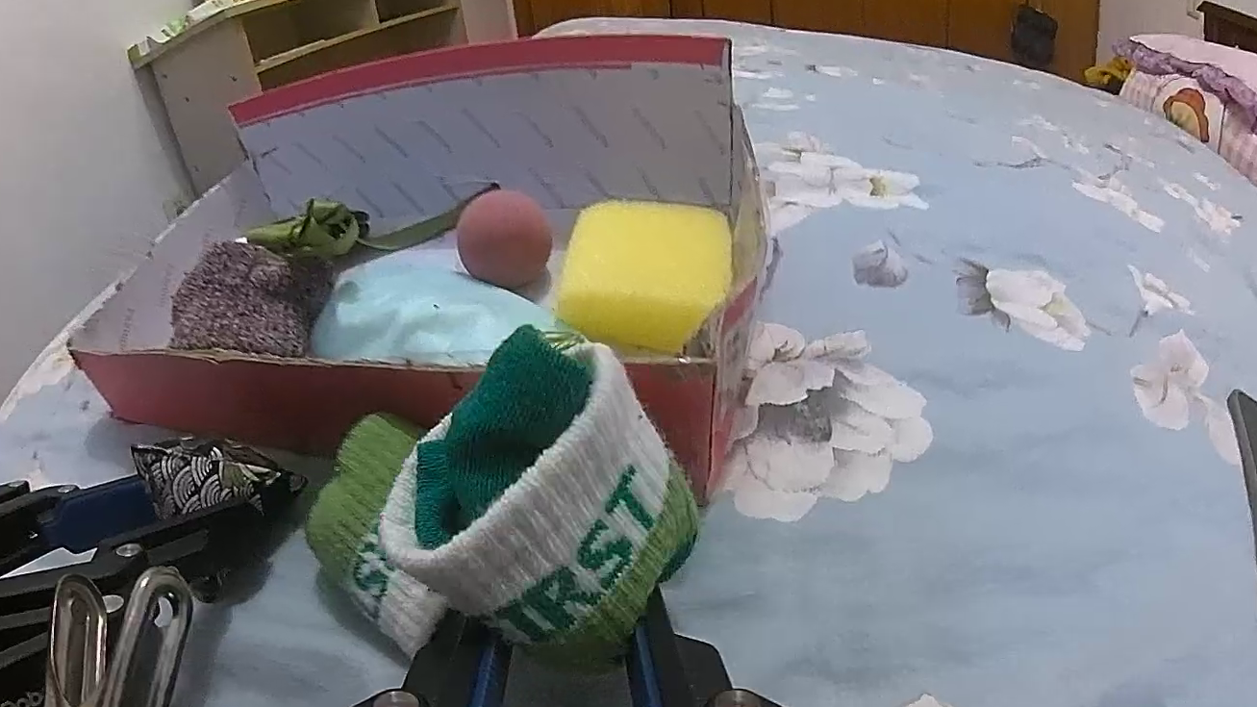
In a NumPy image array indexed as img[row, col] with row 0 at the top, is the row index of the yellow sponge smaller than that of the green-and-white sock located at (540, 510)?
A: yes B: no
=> A: yes
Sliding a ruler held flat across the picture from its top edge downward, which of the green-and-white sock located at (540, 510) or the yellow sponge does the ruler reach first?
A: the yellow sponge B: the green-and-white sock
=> A: the yellow sponge
